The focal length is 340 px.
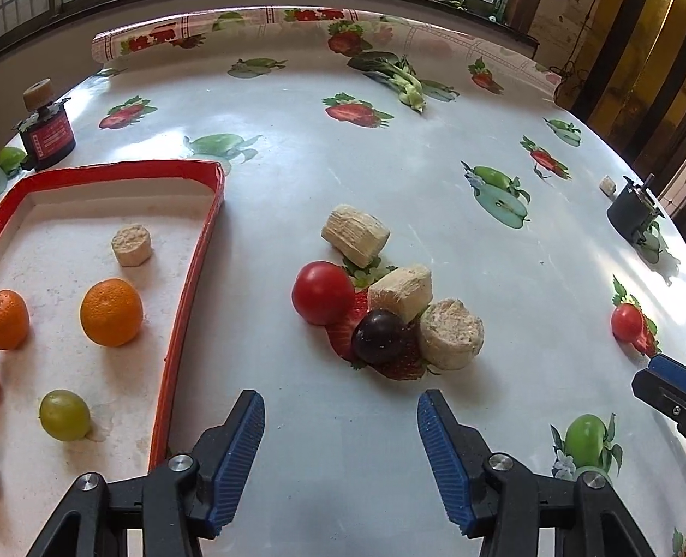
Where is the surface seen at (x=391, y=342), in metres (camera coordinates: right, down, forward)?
(0.023, 0.030, 0.156)

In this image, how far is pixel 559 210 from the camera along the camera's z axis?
30.1 centimetres

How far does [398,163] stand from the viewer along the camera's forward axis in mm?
284

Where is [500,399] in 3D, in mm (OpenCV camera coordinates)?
(90, 67, 167)

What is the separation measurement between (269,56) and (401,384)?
0.508m

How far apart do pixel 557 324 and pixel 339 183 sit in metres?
0.196

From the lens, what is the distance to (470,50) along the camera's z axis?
49.2 cm

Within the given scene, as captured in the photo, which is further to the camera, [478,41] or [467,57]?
[467,57]

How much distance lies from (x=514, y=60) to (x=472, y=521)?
2.405 feet

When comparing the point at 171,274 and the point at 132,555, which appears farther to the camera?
the point at 171,274

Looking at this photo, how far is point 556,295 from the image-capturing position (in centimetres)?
22.5

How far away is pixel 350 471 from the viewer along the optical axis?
0.443ft

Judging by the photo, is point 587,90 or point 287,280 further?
point 587,90

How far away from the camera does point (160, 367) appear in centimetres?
14.7

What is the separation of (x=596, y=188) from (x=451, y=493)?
0.494 metres

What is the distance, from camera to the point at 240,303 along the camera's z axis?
178mm

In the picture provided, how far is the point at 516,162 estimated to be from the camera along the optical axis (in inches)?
13.56

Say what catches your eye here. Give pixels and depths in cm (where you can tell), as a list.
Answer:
- leafy green vegetable (400, 80): 38.4 cm
- fruit-printed cloth (411, 181): 27.1 cm
- red-rimmed tray (193, 279): 15.7 cm
- red tomato (322, 292): 16.3 cm
- green grape (65, 415): 10.3 cm
- red label (47, 135)
